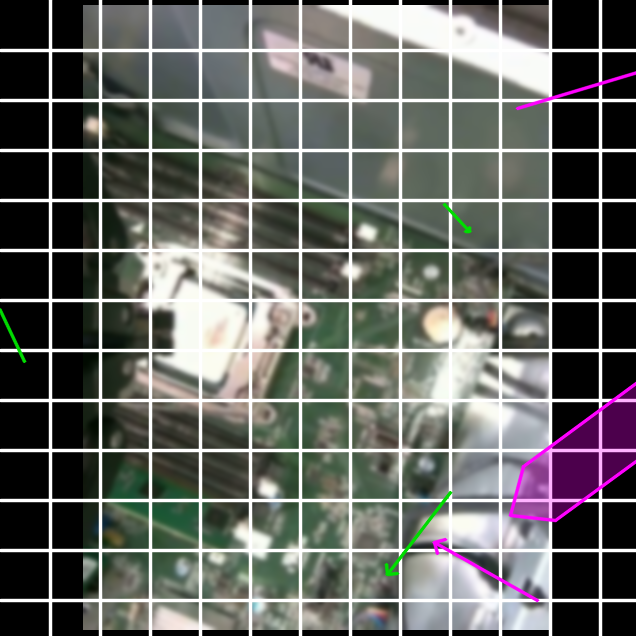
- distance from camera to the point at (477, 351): 22.0 cm
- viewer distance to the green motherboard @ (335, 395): 22.2 cm
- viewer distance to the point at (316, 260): 21.8 cm
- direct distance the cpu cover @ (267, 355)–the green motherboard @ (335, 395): 4.2 cm
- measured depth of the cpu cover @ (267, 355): 21.6 cm
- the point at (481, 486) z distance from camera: 23.4 cm
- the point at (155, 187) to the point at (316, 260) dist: 9.5 cm
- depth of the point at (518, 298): 23.3 cm
